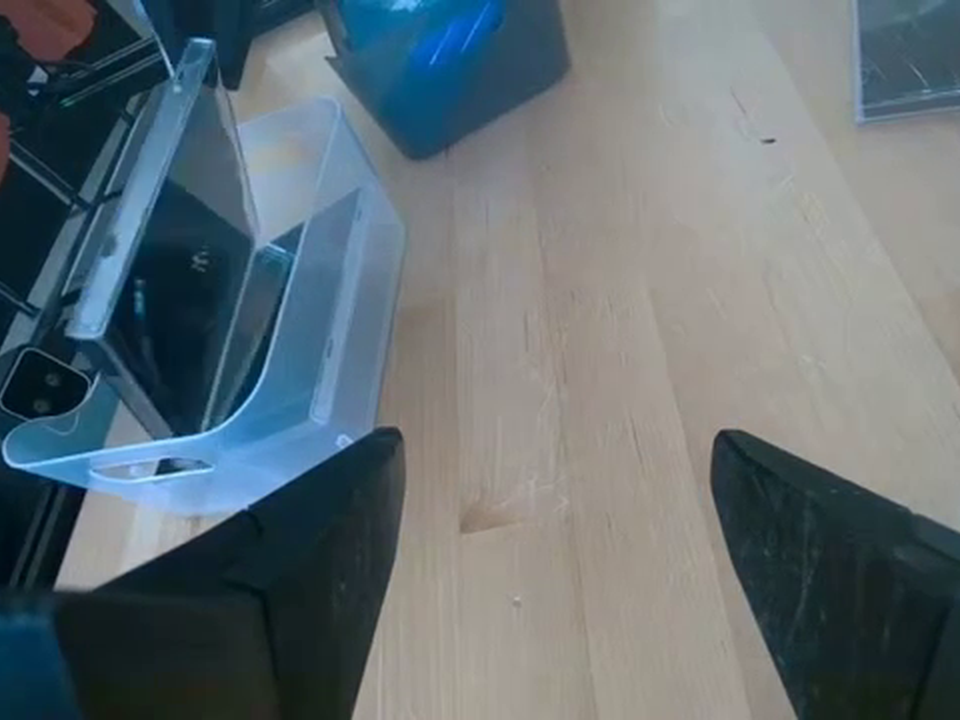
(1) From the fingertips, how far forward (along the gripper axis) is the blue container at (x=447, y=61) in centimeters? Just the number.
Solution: 29.6
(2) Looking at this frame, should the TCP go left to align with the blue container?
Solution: yes
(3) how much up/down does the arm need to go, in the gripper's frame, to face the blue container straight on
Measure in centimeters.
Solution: 8.5 up
